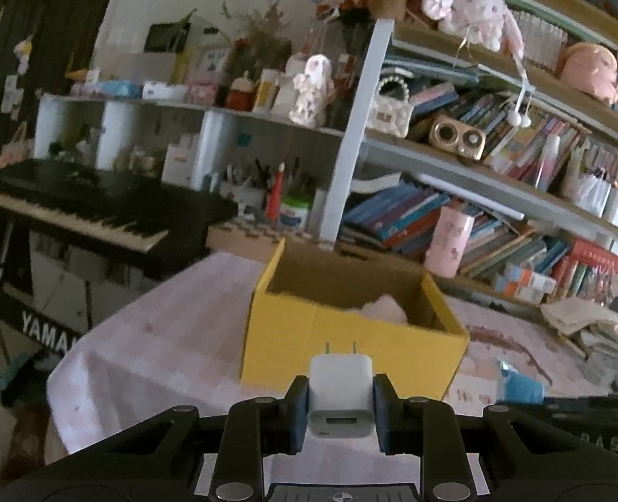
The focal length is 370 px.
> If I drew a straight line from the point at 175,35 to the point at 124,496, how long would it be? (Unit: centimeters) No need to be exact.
141
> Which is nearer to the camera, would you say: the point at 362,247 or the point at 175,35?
point at 362,247
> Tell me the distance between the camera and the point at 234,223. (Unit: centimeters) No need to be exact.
87
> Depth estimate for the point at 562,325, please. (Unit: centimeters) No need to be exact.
73
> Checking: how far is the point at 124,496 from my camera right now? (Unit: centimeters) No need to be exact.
5
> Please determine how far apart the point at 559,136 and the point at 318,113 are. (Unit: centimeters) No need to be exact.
63
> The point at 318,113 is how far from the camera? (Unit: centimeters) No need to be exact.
88
